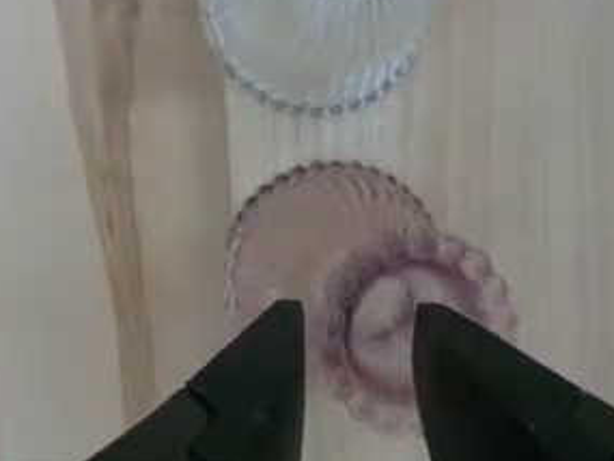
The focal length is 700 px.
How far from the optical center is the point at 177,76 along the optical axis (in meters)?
0.250

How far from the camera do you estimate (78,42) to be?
24.4cm

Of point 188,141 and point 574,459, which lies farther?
point 188,141

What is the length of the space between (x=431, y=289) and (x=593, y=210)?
128 millimetres

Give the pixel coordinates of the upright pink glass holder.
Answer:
[384, 326]

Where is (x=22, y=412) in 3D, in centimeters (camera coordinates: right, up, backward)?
(-10.2, -6.5, -24.9)

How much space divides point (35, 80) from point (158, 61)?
4.3 cm

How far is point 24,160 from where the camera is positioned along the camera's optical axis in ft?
0.800

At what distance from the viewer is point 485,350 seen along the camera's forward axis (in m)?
0.087

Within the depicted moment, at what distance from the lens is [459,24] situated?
0.220m

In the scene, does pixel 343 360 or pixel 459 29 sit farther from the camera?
pixel 459 29

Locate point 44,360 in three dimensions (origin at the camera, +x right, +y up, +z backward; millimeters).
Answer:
(-94, -46, -249)

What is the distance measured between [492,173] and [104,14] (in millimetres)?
146

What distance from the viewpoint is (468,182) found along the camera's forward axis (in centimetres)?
22.4

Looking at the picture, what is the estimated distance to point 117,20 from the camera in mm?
245

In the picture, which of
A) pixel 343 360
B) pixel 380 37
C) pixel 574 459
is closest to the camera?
pixel 574 459

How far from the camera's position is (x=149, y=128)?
0.249 m

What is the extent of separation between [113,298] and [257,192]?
76 millimetres
